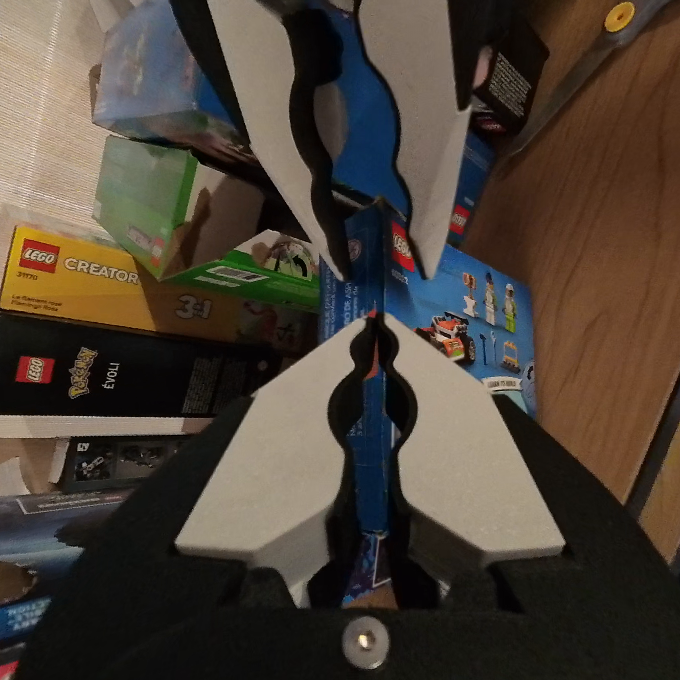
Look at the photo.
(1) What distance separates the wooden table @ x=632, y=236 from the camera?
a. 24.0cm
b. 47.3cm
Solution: a
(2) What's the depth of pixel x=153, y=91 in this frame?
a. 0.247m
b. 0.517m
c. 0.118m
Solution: a
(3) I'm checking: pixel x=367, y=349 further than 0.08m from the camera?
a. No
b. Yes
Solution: b
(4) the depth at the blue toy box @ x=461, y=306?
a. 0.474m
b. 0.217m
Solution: b
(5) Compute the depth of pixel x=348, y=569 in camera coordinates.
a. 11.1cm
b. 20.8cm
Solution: b
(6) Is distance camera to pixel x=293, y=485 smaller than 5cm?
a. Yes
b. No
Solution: b
